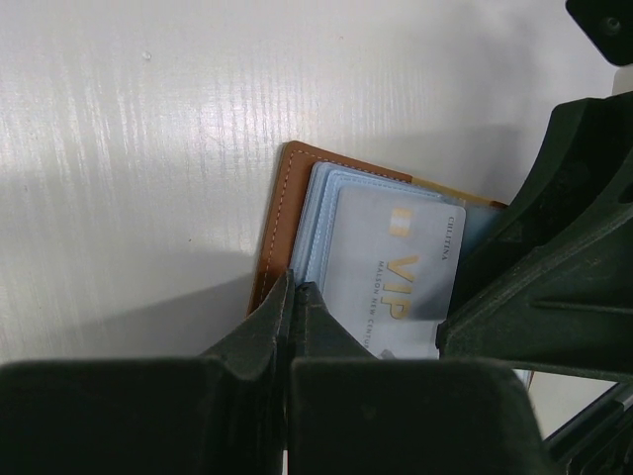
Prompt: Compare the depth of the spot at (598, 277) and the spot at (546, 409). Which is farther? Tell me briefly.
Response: The farther one is the spot at (546, 409).

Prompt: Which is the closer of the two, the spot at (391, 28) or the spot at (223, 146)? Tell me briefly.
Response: The spot at (223, 146) sits closer.

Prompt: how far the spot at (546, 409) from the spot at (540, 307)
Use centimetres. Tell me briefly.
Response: Around 22.4 cm.

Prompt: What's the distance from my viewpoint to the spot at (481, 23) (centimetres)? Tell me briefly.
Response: Somewhere near 19.9 cm.

